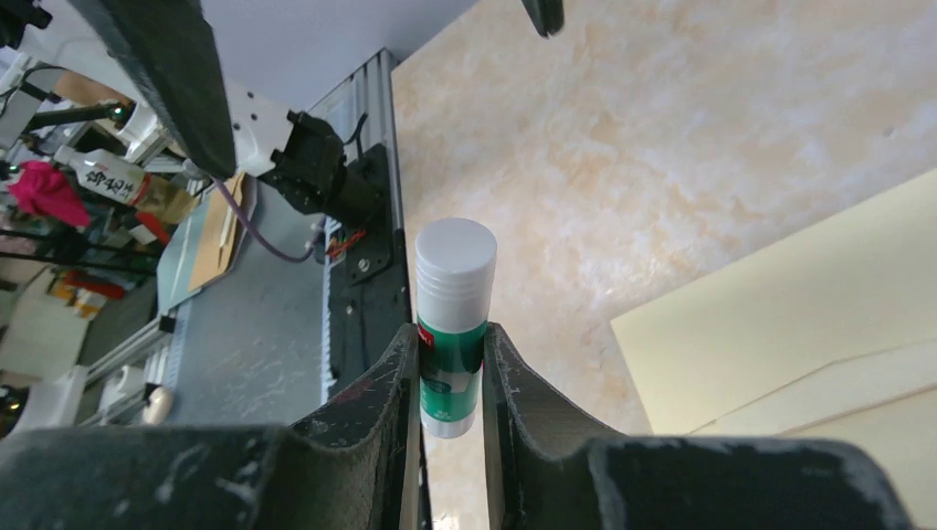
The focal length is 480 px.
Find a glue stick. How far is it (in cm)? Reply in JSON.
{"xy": [456, 245], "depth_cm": 11.2}
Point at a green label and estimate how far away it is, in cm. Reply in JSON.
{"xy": [450, 352], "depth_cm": 12.8}
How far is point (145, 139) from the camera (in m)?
1.25
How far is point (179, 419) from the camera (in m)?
0.68
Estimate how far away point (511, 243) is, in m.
0.45
